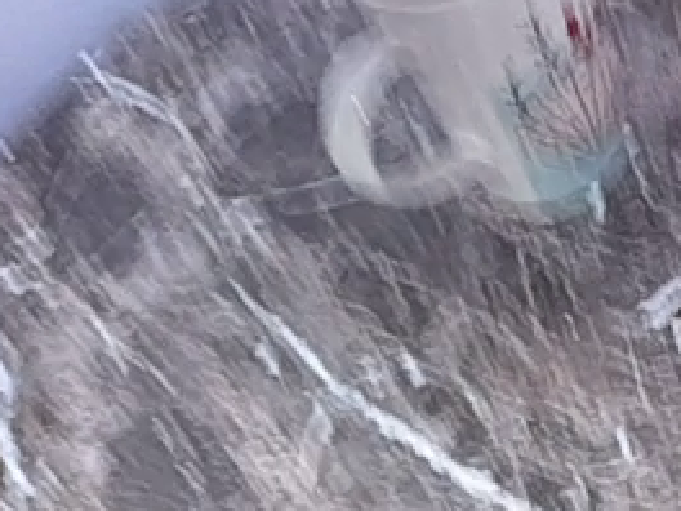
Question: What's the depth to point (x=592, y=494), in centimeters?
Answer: 29.9 cm.

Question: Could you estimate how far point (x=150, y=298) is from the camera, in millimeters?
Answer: 440 mm.

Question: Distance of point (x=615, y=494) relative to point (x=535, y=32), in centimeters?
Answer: 16.2 cm.

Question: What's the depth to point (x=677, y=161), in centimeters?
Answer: 35.4 cm.

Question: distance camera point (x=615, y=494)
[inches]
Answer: 11.6 in.

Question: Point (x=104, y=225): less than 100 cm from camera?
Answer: Yes.

